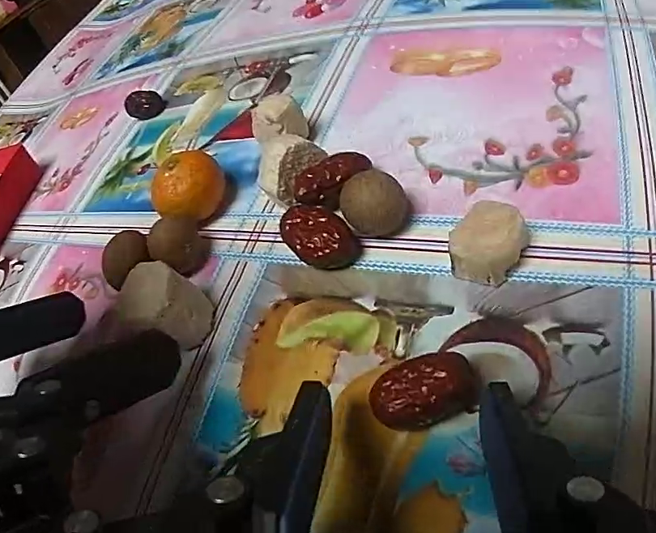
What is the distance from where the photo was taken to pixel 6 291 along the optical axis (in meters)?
0.249

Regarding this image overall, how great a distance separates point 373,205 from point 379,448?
7.5cm

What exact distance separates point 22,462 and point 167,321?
3.24 inches

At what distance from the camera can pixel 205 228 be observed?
20.8 cm

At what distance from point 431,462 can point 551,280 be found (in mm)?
64

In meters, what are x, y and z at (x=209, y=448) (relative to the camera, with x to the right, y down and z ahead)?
(-0.039, 0.056, 0.147)

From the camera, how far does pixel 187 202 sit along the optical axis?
19.6 cm

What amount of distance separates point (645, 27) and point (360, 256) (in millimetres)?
186

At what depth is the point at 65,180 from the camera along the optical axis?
0.296 metres

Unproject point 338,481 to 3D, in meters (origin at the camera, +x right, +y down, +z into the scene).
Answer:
(0.002, 0.058, 0.127)

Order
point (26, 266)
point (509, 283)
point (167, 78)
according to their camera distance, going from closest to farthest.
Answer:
point (509, 283)
point (26, 266)
point (167, 78)

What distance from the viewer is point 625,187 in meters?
0.146

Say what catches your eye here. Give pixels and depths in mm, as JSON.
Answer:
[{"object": "red date", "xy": [421, 391], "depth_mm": 120}]

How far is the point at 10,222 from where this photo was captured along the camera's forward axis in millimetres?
291

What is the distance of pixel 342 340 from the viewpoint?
0.153 metres

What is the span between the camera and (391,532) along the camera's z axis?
113mm

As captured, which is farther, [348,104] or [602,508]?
[348,104]

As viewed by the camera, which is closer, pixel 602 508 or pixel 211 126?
pixel 602 508
